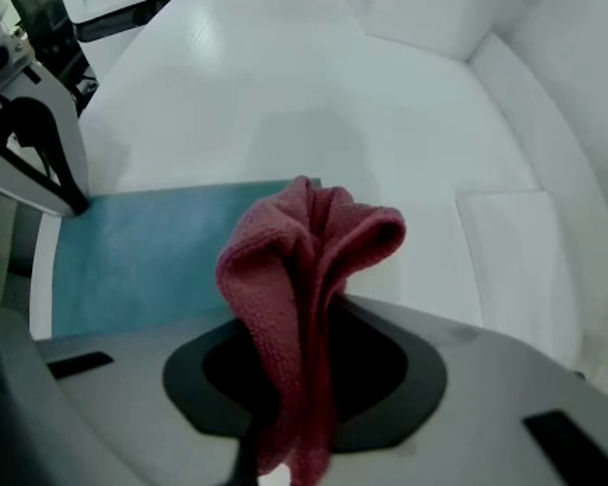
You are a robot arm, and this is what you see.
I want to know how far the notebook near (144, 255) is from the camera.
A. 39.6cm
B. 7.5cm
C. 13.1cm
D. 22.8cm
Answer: C
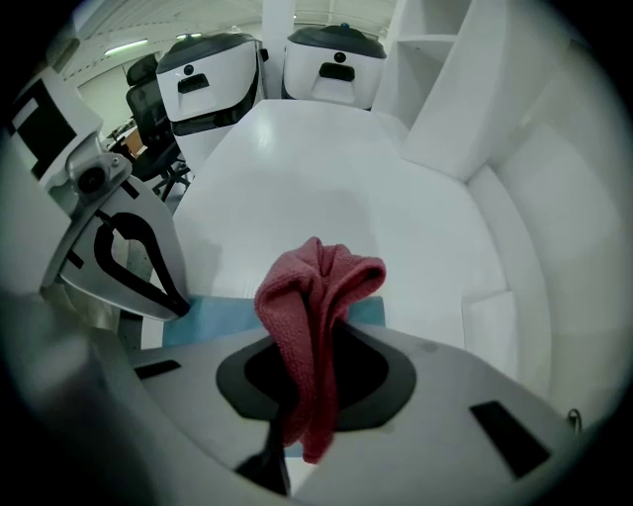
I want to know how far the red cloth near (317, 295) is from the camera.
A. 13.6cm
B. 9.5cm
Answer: B
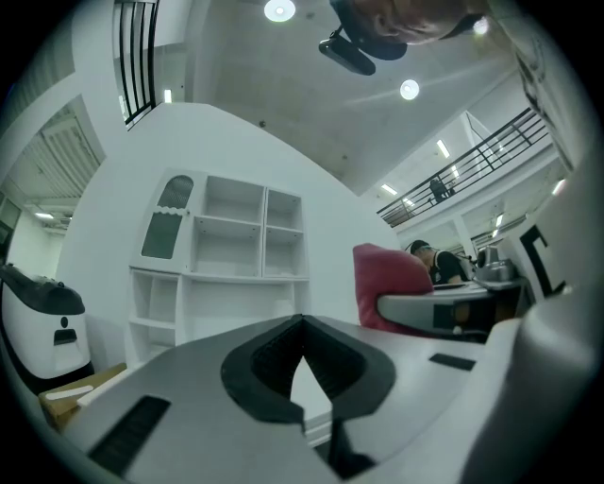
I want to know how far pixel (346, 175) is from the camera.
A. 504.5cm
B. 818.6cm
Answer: A
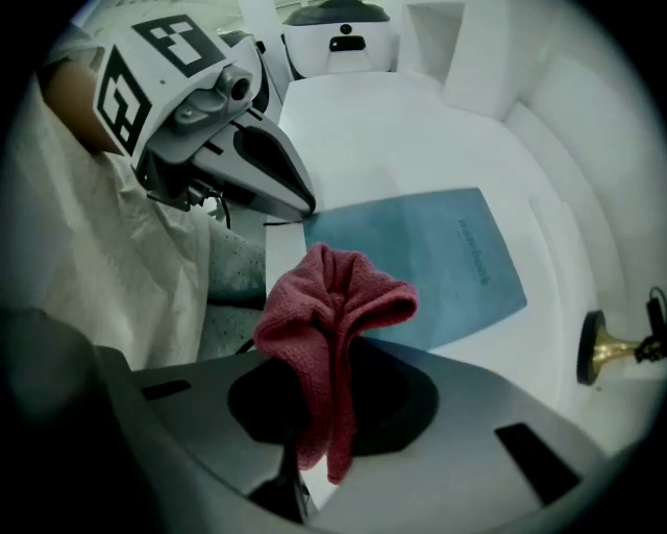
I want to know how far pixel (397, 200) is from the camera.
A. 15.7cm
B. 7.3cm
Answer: A
